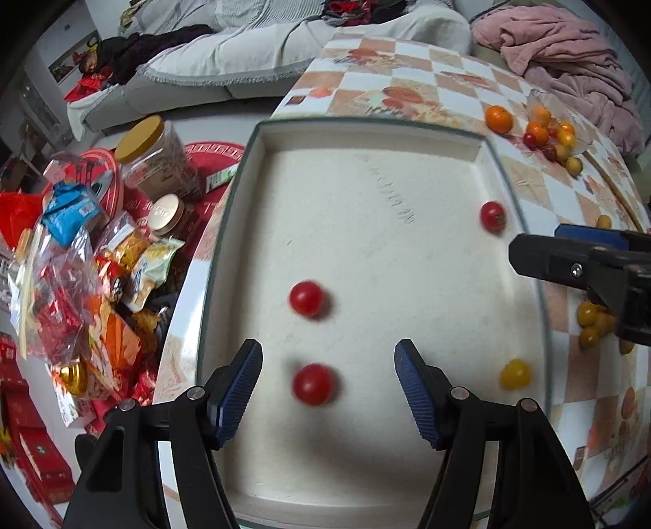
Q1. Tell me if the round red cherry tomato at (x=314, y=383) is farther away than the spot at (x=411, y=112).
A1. no

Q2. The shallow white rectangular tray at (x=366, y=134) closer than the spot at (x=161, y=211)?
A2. yes

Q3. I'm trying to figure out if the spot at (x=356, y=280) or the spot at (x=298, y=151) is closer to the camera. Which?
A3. the spot at (x=356, y=280)

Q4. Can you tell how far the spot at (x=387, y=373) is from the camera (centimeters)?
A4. 14.1 cm

